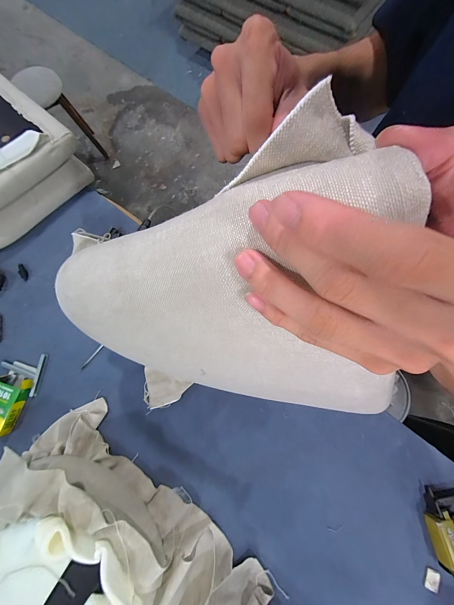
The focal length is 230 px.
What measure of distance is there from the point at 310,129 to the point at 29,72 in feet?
6.79

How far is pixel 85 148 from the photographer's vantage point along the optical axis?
167.7 cm

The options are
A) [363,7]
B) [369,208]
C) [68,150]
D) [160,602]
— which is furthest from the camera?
[363,7]

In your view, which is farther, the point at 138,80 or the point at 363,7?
the point at 138,80

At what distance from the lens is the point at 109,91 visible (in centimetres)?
179.6

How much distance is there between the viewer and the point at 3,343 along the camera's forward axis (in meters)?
0.61

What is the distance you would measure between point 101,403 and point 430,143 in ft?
2.24

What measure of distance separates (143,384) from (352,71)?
0.67 meters

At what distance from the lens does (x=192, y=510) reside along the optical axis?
512mm

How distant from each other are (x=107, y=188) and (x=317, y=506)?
6.313 ft

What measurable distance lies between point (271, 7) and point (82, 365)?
1948 mm

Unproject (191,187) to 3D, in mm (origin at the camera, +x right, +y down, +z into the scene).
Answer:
(-239, -773, 1569)

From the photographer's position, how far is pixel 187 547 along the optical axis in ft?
1.54

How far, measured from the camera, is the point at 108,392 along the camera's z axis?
0.58m

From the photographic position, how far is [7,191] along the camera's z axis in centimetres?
56.8

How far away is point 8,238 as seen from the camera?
2.092 ft

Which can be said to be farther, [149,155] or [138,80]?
[138,80]

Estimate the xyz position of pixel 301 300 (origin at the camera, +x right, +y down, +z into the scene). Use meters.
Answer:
(0.032, -0.001, 0.101)

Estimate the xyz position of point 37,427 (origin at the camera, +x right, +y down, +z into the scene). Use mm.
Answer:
(-451, 298, 554)

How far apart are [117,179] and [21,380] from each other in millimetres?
1481

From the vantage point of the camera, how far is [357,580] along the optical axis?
19.11 inches

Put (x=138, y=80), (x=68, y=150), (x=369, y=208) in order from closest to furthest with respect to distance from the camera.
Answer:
(x=369, y=208) → (x=68, y=150) → (x=138, y=80)

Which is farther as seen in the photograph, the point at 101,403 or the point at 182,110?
the point at 182,110
